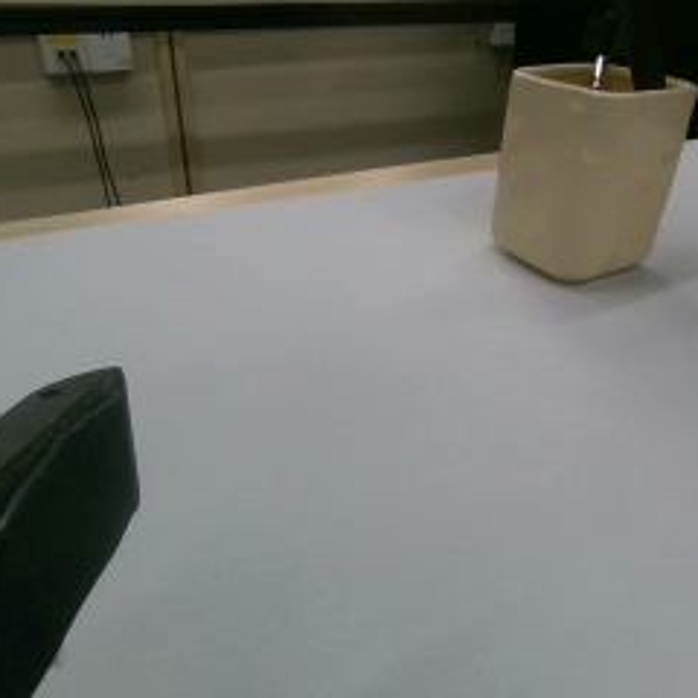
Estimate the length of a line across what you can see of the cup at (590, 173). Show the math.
Actual size ~ 9.4 cm
Edges: (502, 155), (667, 190)
Apparent size = sqrt((667 - 502)**2 + (190 - 155)**2) = 169 px
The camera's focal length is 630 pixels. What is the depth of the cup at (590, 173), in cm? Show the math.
Depth = focal length * actual size / apparent size = 630 * 9.4 / 169 = 35.0 cm
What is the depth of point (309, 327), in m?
0.320
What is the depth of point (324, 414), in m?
0.263
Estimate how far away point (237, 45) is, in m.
1.435
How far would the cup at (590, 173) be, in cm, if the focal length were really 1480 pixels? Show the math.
Depth = focal length * actual size / apparent size = 1480 * 9.4 / 169 = 82.3 cm
